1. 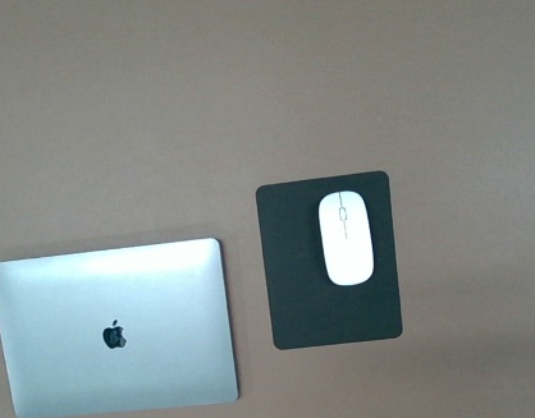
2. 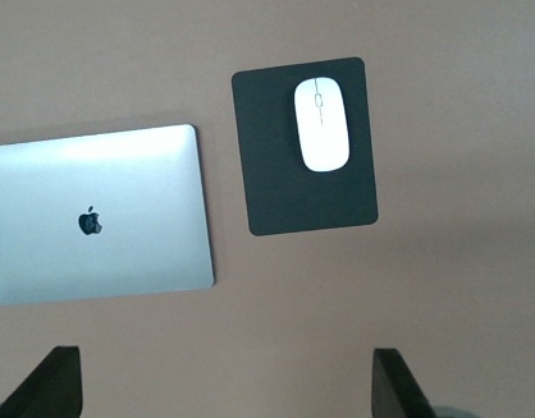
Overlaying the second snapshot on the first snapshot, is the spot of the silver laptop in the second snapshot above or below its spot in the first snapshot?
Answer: Above.
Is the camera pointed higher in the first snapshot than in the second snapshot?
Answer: Yes.
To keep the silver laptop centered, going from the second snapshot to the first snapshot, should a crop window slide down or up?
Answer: Down.
